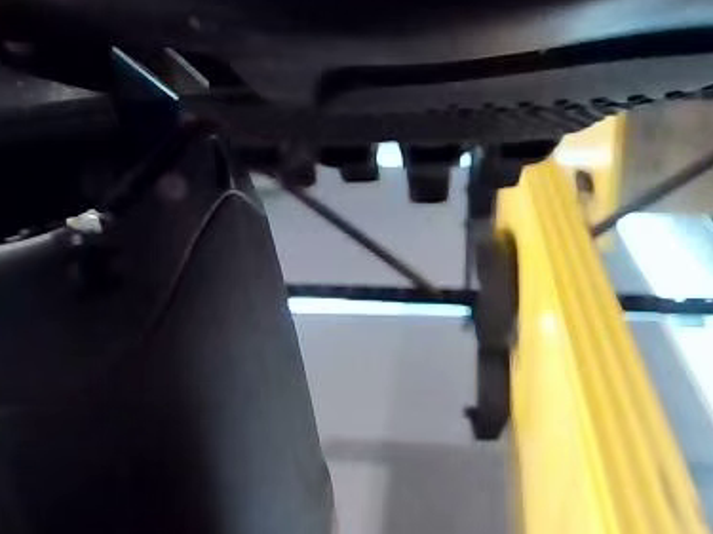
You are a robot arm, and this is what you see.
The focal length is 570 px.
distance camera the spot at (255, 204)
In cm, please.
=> Roughly 8.0 centimetres from the viewpoint.
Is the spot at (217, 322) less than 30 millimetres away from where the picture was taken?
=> No.
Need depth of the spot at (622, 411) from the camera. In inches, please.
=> About 11.4 inches.
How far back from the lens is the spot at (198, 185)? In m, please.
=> Close to 0.064 metres.
